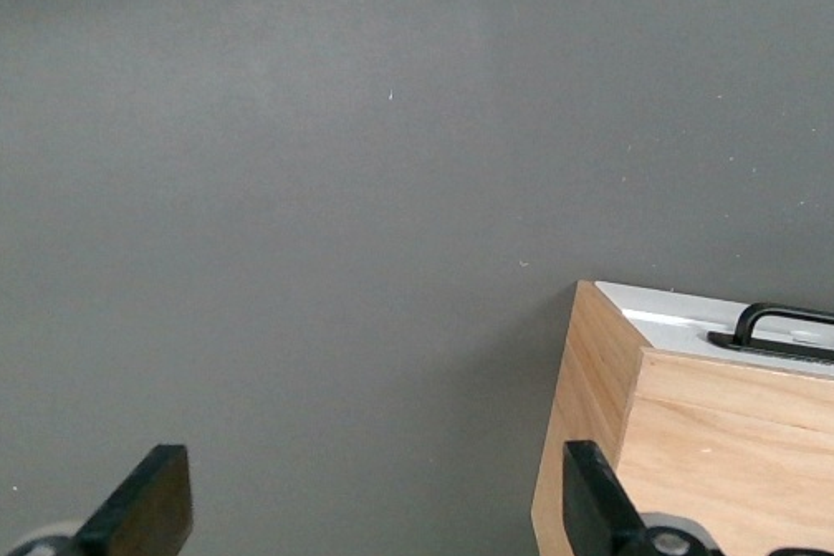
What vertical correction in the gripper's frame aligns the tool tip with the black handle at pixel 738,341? 3.6 centimetres down.
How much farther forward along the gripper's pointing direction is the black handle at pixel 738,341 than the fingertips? 29.6 centimetres.
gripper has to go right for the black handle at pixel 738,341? Yes.
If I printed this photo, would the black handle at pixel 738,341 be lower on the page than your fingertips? No.
